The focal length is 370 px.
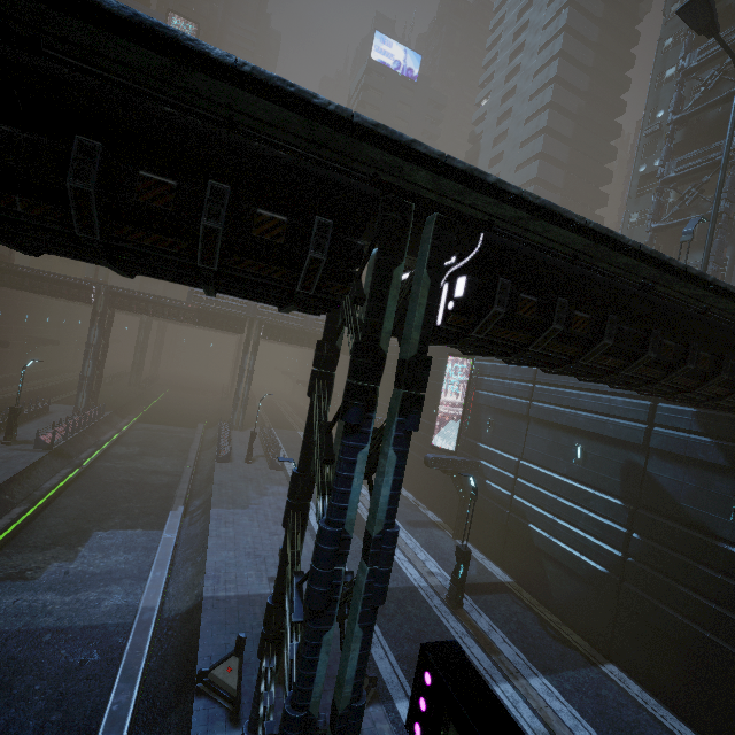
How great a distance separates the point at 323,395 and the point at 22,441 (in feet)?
92.1

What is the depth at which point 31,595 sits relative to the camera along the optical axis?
13.3 meters

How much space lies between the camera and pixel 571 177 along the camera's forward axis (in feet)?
146

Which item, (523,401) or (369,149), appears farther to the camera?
(523,401)

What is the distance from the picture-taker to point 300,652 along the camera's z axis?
599 cm

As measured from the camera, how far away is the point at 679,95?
2688cm

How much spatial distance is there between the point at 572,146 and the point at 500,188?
175 ft

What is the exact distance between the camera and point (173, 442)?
34.2 m

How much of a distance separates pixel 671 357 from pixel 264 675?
11.1m

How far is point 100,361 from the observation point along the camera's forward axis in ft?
115

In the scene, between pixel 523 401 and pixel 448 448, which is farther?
pixel 448 448

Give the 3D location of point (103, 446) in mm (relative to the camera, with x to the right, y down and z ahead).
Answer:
(-20899, 6238, 29141)

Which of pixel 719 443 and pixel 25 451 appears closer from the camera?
pixel 719 443

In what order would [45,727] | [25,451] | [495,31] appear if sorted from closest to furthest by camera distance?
[45,727]
[25,451]
[495,31]

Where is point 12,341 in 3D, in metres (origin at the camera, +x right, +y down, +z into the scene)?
(-43.55, -3.17, 45.03)

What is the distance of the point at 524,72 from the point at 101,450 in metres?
63.9

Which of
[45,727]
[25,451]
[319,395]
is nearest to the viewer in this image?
[319,395]

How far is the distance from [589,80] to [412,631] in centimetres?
5972

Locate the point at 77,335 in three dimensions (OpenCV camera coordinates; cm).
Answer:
(-5025, -547, 6369)

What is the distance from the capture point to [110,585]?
14.5 m

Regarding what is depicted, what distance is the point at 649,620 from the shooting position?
13.0 m

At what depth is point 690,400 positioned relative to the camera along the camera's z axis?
1012 cm

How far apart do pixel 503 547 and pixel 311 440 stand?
1704 centimetres
